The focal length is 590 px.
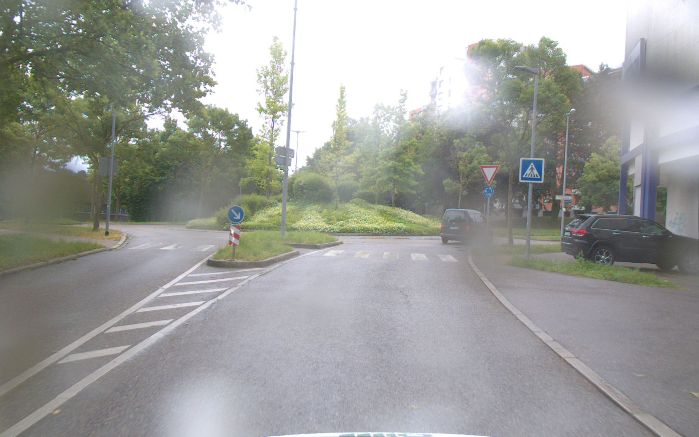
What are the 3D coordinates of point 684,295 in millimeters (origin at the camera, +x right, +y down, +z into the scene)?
(7449, 1740, 13306)

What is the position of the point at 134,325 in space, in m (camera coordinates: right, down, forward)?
(-2.97, 1.42, 7.92)

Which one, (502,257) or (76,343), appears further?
(502,257)

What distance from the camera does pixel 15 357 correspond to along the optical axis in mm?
6116

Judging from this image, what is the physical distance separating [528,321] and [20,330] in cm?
691

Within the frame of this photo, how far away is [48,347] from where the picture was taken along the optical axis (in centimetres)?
660

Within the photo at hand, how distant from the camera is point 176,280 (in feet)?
41.1

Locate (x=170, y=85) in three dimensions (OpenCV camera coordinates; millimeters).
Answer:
(-4816, -3234, 15350)

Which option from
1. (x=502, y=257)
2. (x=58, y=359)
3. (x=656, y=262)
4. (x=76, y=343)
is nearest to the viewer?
(x=58, y=359)

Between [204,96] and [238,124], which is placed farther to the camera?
[238,124]

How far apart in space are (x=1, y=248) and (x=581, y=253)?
1677 centimetres

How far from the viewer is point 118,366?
5.98m

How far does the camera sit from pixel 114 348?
6673 millimetres

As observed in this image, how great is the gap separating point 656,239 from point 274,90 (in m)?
28.6

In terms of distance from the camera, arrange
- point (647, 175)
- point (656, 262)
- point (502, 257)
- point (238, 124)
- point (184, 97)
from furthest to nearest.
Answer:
point (238, 124), point (647, 175), point (502, 257), point (656, 262), point (184, 97)

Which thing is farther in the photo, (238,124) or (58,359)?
(238,124)

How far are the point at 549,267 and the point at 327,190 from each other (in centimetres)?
2446

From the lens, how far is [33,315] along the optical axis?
8483 mm

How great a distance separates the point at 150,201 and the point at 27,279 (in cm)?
5367

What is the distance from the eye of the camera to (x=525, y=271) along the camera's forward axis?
17136 millimetres

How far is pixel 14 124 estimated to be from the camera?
49.4ft

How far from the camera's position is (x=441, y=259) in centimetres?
2022

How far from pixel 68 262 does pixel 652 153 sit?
2226cm
